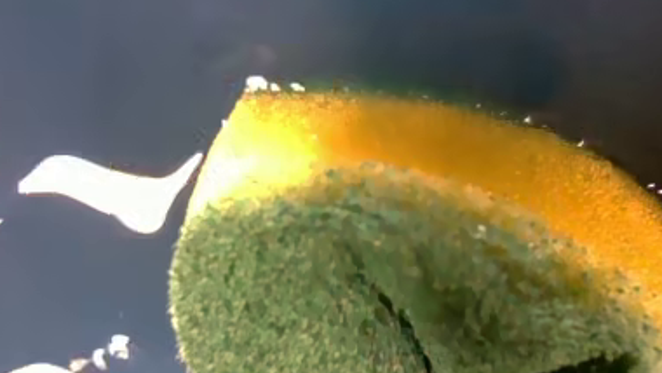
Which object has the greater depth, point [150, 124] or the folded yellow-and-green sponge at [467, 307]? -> The farther one is point [150, 124].
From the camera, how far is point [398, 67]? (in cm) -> About 7.5 cm from the camera.
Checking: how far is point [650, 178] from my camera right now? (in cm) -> 7.6 cm, roughly.
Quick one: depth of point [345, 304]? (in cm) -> 6.6 cm or so.
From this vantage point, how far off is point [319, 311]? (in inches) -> Depth: 2.6 in.
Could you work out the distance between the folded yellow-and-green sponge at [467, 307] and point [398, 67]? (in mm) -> Around 33 mm, point to point.
